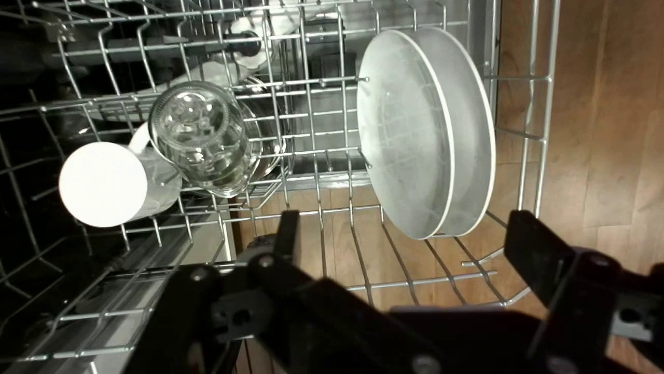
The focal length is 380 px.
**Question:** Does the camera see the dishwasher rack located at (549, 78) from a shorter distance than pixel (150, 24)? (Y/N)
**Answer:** Y

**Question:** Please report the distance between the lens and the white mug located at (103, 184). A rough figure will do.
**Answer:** 36 cm

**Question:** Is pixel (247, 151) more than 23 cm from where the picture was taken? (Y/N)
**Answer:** Y

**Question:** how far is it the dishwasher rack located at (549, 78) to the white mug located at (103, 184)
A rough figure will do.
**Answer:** 41 cm

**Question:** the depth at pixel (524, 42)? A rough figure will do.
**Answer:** 103 cm

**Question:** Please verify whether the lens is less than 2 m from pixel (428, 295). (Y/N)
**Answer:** Y

